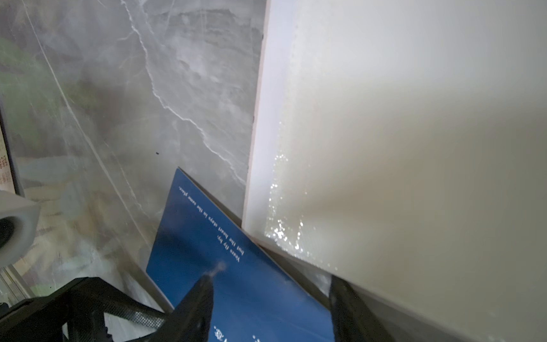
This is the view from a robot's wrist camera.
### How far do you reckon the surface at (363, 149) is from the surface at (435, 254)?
approximately 42mm

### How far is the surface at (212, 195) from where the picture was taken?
approximately 125mm

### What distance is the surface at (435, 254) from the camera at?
approximately 77mm

